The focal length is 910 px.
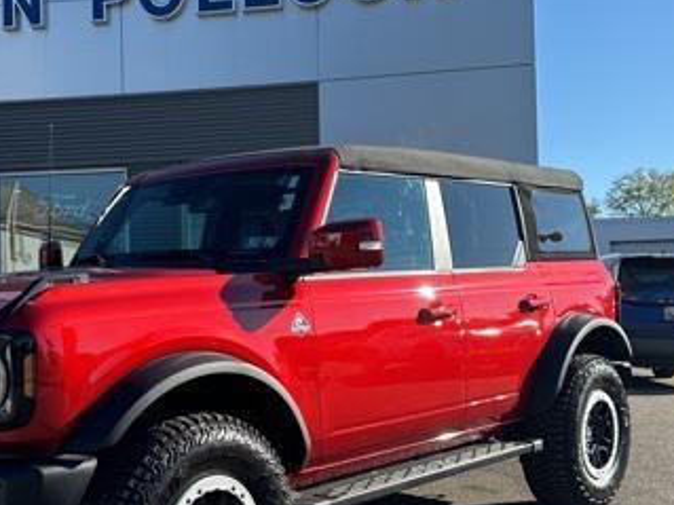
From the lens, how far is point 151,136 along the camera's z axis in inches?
518

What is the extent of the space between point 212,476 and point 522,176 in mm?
3127

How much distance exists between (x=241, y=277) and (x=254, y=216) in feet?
1.98

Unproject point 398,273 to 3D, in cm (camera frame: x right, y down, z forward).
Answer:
(28, 10, 437)

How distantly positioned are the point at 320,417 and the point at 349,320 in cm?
44

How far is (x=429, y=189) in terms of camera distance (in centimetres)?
479

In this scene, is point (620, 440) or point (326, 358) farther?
point (620, 440)

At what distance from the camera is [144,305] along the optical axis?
3.24 metres

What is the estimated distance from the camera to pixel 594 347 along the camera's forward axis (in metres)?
6.02

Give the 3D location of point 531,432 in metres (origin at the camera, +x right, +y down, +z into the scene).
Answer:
(1.10, 1.03, 5.35)

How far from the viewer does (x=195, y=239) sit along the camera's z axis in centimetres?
429

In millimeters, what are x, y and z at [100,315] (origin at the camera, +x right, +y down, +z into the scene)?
(-814, 217, 3075)

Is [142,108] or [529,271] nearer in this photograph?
[529,271]

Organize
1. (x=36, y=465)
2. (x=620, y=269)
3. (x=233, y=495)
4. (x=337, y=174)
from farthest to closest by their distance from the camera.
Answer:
1. (x=620, y=269)
2. (x=337, y=174)
3. (x=233, y=495)
4. (x=36, y=465)

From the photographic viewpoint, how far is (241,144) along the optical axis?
13140 millimetres

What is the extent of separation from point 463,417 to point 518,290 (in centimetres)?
83

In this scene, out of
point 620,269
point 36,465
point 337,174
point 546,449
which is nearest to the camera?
point 36,465

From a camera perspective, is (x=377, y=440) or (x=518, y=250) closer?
(x=377, y=440)

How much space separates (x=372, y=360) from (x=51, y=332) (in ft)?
5.30

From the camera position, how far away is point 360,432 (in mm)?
4082

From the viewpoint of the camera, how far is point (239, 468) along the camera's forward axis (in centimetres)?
333

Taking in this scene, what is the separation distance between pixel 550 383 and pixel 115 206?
2.59 metres

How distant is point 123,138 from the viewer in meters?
13.2
